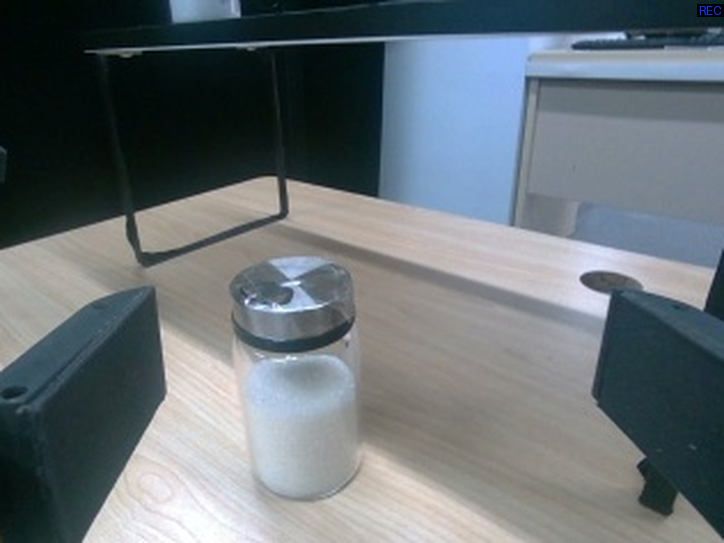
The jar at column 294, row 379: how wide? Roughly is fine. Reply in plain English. 7 cm, roughly.
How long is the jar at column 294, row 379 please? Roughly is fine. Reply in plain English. I'd guess 15 cm.
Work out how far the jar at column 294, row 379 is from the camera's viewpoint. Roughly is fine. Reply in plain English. Estimated at 29 cm.
